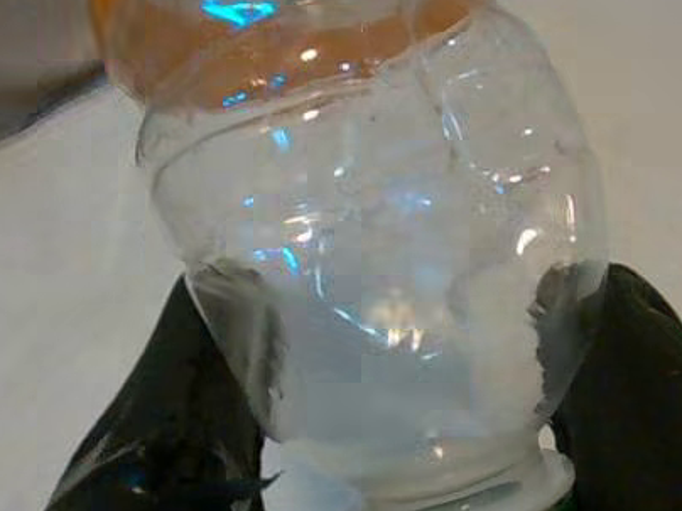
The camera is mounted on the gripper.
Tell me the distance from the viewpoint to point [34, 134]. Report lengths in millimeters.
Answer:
394
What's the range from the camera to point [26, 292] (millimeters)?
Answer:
304
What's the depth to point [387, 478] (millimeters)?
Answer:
70
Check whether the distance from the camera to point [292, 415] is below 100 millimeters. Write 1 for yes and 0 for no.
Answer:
1
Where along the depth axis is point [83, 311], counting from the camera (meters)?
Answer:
0.291
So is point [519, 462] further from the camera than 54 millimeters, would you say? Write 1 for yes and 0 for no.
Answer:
1
